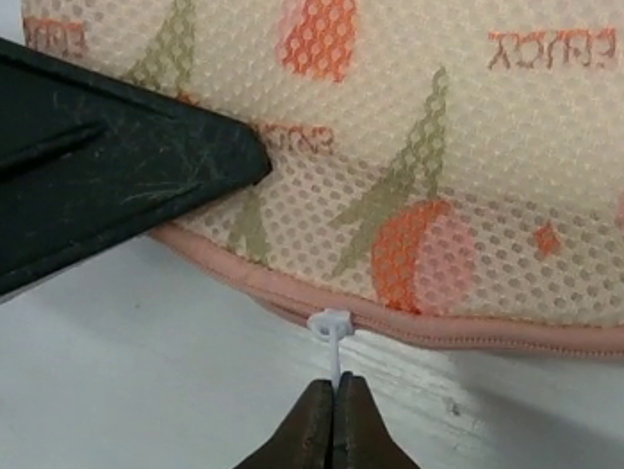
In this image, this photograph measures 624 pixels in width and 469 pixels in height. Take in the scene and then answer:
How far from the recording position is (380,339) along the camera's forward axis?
0.597ft

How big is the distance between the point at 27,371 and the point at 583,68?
0.216 metres

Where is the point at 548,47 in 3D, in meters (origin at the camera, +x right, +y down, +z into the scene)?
(0.043, -0.034, 0.130)

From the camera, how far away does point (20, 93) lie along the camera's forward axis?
158 millimetres

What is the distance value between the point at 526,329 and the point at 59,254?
3.89 inches

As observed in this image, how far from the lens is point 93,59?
169 mm

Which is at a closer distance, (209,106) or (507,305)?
(507,305)

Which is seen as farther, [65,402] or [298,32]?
[65,402]

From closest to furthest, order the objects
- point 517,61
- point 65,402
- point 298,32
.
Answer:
1. point 517,61
2. point 298,32
3. point 65,402

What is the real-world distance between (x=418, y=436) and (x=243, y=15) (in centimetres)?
10.8

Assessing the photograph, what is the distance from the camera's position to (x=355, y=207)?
0.500 ft

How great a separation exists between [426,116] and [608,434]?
82mm

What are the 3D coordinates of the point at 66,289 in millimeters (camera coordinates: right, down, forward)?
(-84, 19, 247)

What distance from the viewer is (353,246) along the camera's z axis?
154 mm

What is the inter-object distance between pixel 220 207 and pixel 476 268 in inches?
2.43

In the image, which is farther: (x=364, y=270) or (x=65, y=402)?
(x=65, y=402)

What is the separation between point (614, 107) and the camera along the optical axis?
0.408 feet

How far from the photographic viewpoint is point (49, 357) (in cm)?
25.2

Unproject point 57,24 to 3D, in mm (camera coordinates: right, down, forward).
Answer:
(-58, -48, 170)

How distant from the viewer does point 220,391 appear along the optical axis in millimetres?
211

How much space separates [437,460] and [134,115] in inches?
4.32

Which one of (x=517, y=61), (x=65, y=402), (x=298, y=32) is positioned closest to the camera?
(x=517, y=61)

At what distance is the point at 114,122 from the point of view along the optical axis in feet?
0.527
